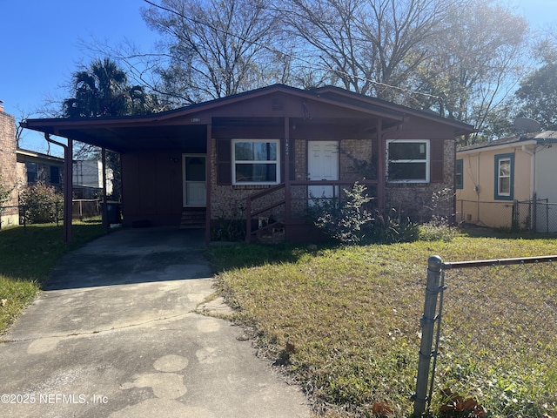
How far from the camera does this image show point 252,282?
590 cm

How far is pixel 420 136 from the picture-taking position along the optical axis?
1166 centimetres

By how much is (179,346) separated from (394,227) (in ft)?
22.2

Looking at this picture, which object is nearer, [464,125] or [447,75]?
[464,125]

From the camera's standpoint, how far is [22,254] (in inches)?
332

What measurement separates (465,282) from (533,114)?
28.3 meters

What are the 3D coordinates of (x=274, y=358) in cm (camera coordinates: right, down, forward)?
(-4, 137, 354)

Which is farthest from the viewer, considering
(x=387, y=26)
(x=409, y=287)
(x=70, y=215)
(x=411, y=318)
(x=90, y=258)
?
(x=387, y=26)

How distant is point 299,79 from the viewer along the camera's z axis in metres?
23.0

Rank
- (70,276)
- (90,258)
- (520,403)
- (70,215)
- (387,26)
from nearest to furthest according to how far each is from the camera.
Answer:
1. (520,403)
2. (70,276)
3. (90,258)
4. (70,215)
5. (387,26)

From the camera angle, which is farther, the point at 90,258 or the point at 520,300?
the point at 90,258

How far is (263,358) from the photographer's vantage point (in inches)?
140

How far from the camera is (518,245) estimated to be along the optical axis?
8773 millimetres

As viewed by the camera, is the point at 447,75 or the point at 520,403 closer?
the point at 520,403

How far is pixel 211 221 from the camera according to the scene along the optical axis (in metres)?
11.1

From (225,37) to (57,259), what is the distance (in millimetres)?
18928

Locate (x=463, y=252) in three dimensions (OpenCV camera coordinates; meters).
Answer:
(3.73, 0.87, 7.77)

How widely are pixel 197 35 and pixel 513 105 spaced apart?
76.1 feet

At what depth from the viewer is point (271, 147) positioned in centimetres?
1150

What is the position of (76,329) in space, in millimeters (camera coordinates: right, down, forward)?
(-2298, 1369, 4367)

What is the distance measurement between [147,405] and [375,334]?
2.20 metres

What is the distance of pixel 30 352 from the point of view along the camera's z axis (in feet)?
12.5

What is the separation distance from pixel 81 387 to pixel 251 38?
2249 centimetres
